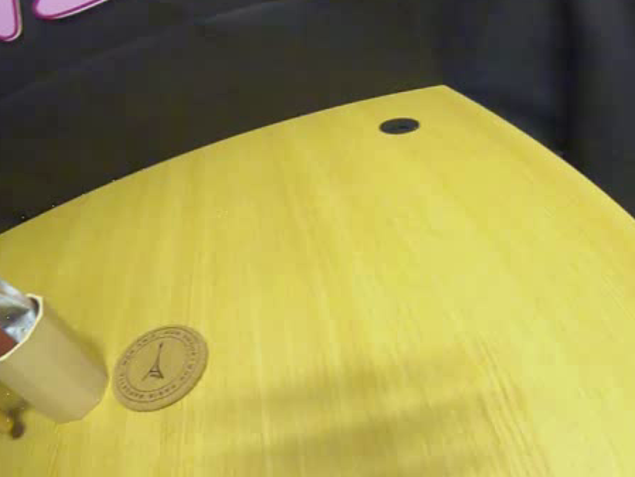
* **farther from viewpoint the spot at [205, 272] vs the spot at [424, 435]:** the spot at [205, 272]
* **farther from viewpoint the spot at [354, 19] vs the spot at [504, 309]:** the spot at [354, 19]
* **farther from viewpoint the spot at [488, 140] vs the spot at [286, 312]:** the spot at [488, 140]
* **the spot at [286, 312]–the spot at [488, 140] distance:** 36.5 cm
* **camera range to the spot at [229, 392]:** 30.9 cm
